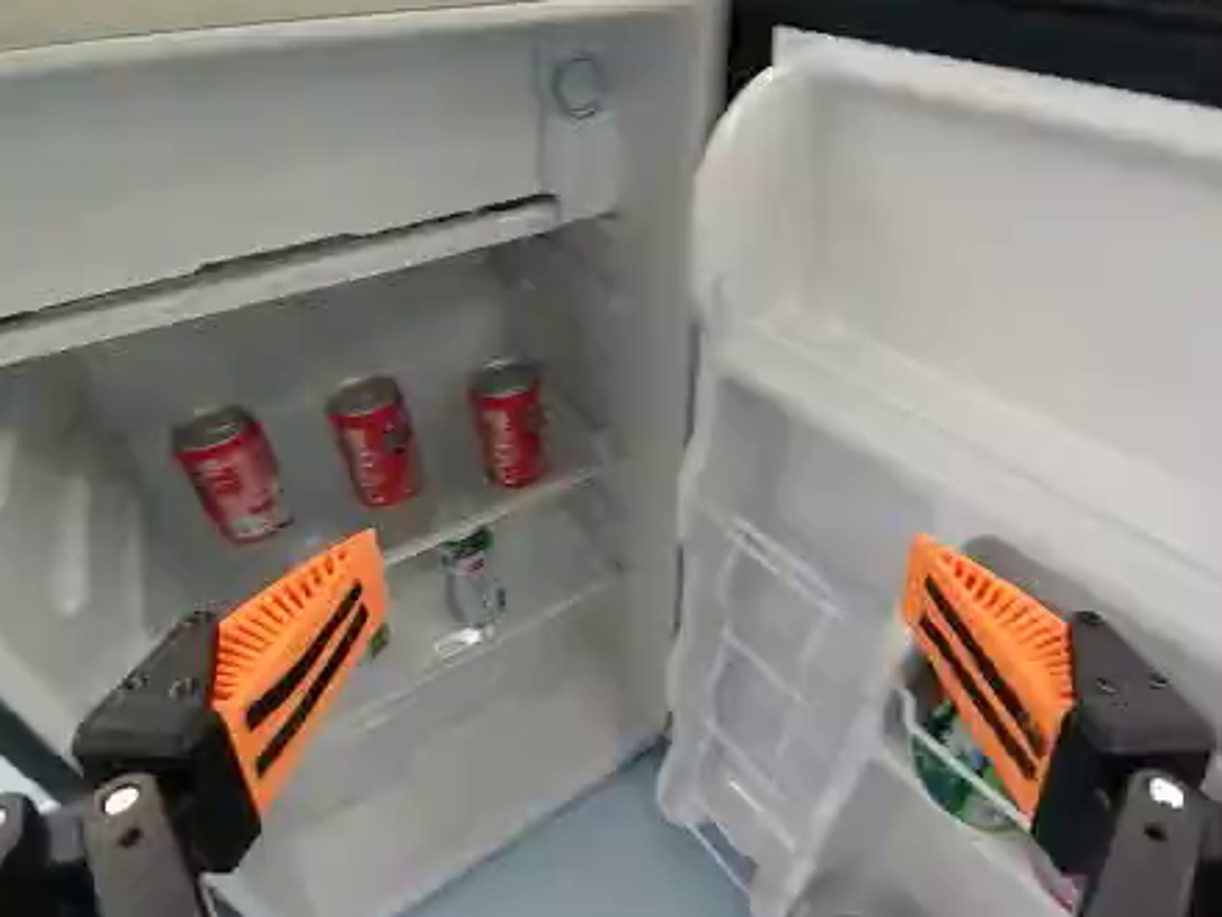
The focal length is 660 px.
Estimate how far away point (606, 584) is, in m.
0.72
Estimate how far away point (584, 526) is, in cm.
76.7
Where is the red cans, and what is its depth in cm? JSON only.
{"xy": [370, 448], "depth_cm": 52.6}
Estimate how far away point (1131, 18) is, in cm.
21.9
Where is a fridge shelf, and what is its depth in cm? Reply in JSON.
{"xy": [442, 482], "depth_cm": 61.7}
